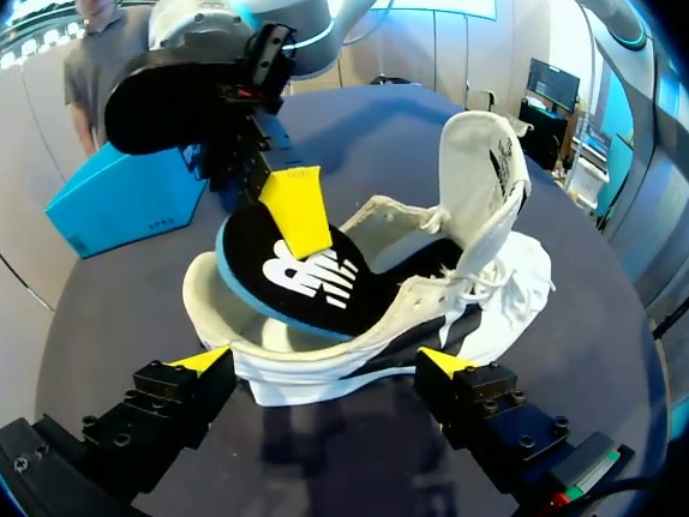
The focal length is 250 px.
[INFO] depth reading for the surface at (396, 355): 0.13 m
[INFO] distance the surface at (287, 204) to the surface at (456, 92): 2.34 m
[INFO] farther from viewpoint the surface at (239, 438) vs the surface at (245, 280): the surface at (239, 438)
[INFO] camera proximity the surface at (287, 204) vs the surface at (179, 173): the surface at (287, 204)
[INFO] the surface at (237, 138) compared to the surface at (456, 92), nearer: the surface at (237, 138)
